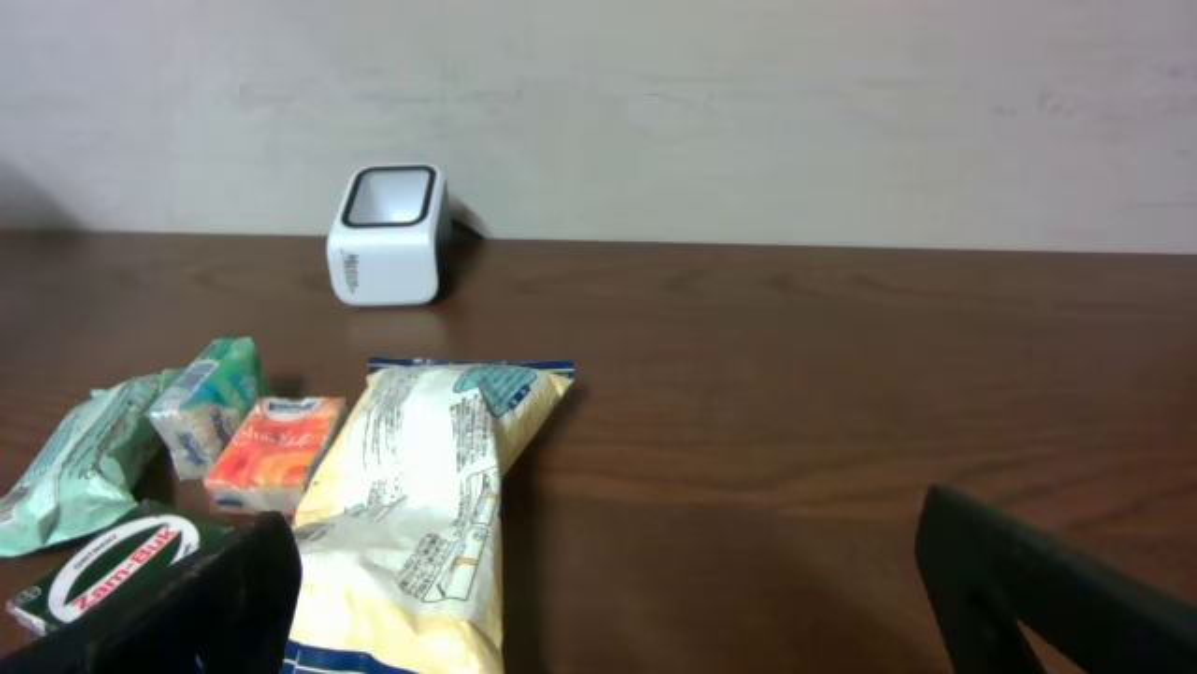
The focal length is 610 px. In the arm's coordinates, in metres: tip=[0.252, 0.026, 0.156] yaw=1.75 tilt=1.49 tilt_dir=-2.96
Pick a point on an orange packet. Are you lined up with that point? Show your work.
Orange packet: pixel (255, 478)
Where the gripper would land, going straight down: below the image
Gap right in the image ≈ -0.172 m
Gap up in the image ≈ 0.161 m
Image right, in the arm's axes = (cos(yaw), sin(yaw)) = (cos(1.75), sin(1.75)) = (-0.178, 0.984)
Image up, in the arm's axes = (-sin(yaw), cos(yaw)) = (-0.984, -0.178)
Move = gap right · image right + gap up · image up = -0.172 · (-0.178, 0.984) + 0.161 · (-0.984, -0.178) = (-0.128, -0.198) m
Goal = tip + move = (0.252, 0.026) + (-0.128, -0.198) = (0.124, -0.172) m
Distance to move = √((-0.128)² + (-0.198)²) = 0.236 m
Lined up (within 0.02 m)? 0.236 ≥ 0.02, so no
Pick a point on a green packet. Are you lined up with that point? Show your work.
Green packet: pixel (68, 498)
Where the gripper would land, going straight down: below the image
Gap right in the image ≈ -0.257 m
Gap up in the image ≈ 0.147 m
Image right, in the arm's axes = (cos(yaw), sin(yaw)) = (cos(1.75), sin(1.75)) = (-0.178, 0.984)
Image up, in the arm's axes = (-sin(yaw), cos(yaw)) = (-0.984, -0.178)
Move = gap right · image right + gap up · image up = -0.257 · (-0.178, 0.984) + 0.147 · (-0.984, -0.178) = (-0.099, -0.279) m
Goal = tip + move = (0.252, 0.026) + (-0.099, -0.279) = (0.153, -0.253) m
Distance to move = √((-0.099)² + (-0.279)²) = 0.296 m
Lined up (within 0.02 m)? 0.296 ≥ 0.02, so no
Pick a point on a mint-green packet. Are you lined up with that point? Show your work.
Mint-green packet: pixel (197, 412)
Where the gripper would land, going straight down: below the image
Gap right in the image ≈ -0.213 m
Gap up in the image ≈ 0.191 m
Image right, in the arm's axes = (cos(yaw), sin(yaw)) = (cos(1.75), sin(1.75)) = (-0.178, 0.984)
Image up, in the arm's axes = (-sin(yaw), cos(yaw)) = (-0.984, -0.178)
Move = gap right · image right + gap up · image up = -0.213 · (-0.178, 0.984) + 0.191 · (-0.984, -0.178) = (-0.150, -0.244) m
Goal = tip + move = (0.252, 0.026) + (-0.150, -0.244) = (0.102, -0.218) m
Distance to move = √((-0.150)² + (-0.244)²) = 0.286 m
Lined up (within 0.02 m)? 0.286 ≥ 0.02, so no
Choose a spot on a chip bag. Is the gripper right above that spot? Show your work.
Chip bag: pixel (397, 515)
Where the gripper would land, going straight down: below the image
Gap right in the image ≈ -0.088 m
Gap up in the image ≈ 0.126 m
Image right, in the arm's axes = (cos(yaw), sin(yaw)) = (cos(1.75), sin(1.75)) = (-0.178, 0.984)
Image up, in the arm's axes = (-sin(yaw), cos(yaw)) = (-0.984, -0.178)
Move = gap right · image right + gap up · image up = -0.088 · (-0.178, 0.984) + 0.126 · (-0.984, -0.178) = (-0.108, -0.109) m
Goal = tip + move = (0.252, 0.026) + (-0.108, -0.109) = (0.144, -0.083) m
Distance to move = √((-0.108)² + (-0.109)²) = 0.153 m
Lined up (within 0.02 m)? 0.153 ≥ 0.02, so no
